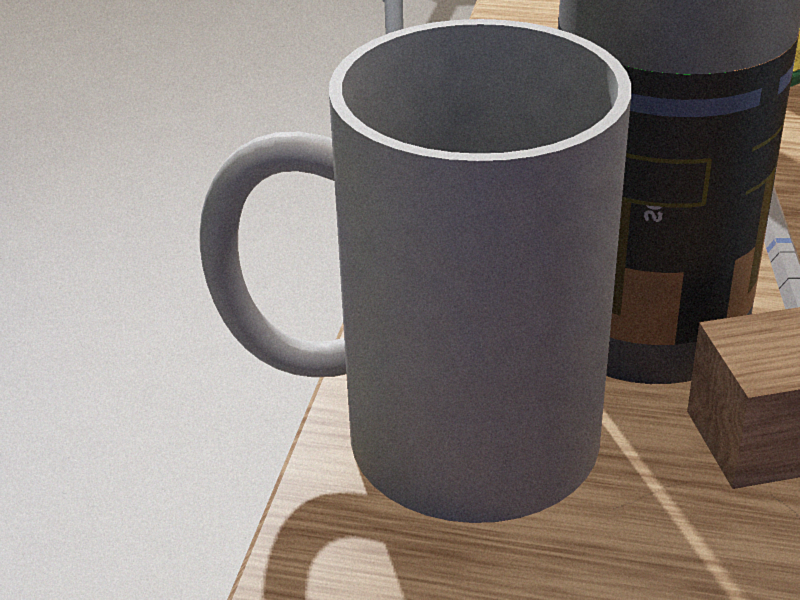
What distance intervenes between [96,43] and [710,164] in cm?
209.3

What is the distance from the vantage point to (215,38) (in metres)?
2.317

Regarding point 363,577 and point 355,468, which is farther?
point 355,468

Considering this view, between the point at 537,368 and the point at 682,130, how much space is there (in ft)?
0.247

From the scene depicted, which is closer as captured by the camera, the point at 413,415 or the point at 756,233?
the point at 413,415

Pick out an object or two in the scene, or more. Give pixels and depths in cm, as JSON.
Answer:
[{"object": "mug", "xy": [456, 259], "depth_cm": 30.3}]

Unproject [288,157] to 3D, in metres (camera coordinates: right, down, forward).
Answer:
(-0.027, -0.035, 0.325)

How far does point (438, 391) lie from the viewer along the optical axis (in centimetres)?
32.8

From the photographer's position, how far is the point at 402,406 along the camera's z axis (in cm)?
33.7

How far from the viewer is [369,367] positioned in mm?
339

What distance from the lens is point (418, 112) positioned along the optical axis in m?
0.353

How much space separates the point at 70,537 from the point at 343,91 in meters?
1.143

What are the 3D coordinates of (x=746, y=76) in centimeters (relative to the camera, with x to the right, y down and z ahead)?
(8.8, -5.7, 33.9)

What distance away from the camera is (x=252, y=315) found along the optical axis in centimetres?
35.8

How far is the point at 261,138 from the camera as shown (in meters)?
0.328

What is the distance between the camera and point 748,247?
37.8 cm

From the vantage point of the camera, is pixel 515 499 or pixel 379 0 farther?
pixel 379 0

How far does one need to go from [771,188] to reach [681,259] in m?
0.034
